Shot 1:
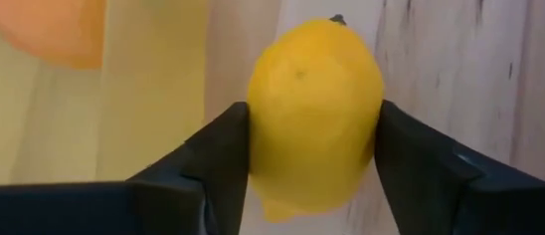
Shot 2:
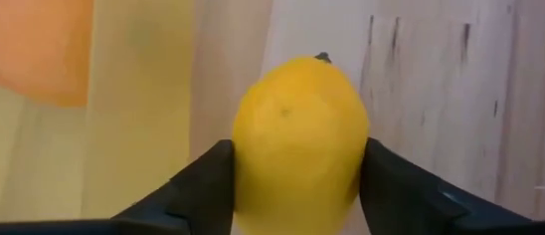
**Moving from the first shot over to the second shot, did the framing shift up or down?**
up

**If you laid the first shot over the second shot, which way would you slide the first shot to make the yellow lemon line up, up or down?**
down

